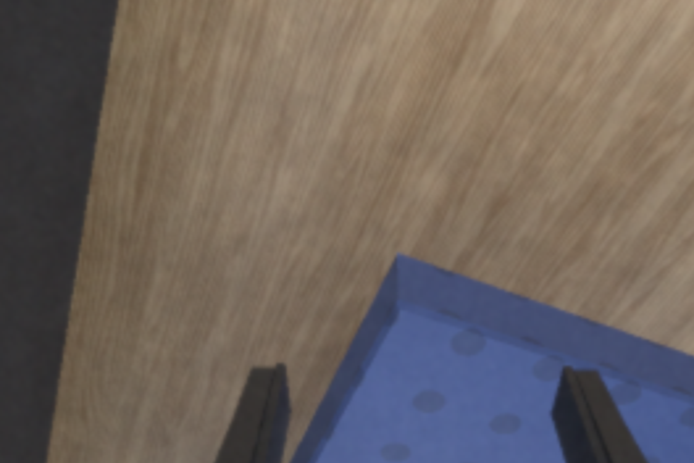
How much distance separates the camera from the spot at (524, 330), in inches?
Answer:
7.3
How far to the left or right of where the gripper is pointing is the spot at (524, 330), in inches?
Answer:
1.5 to the right
